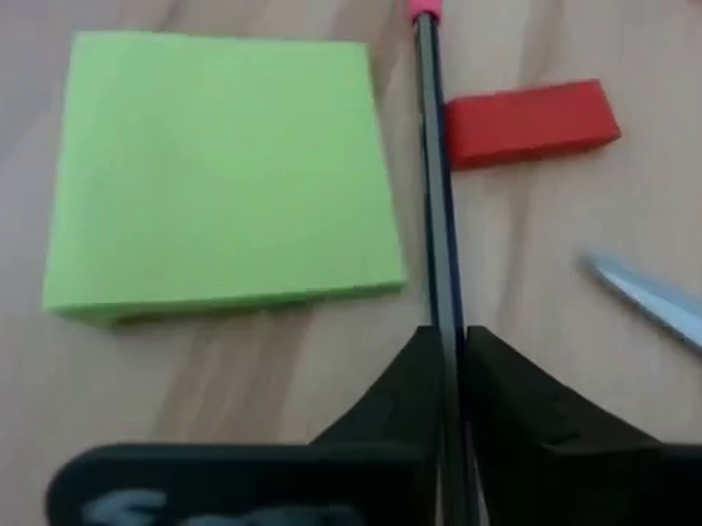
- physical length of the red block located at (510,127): 47 mm.
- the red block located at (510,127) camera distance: 131 mm.
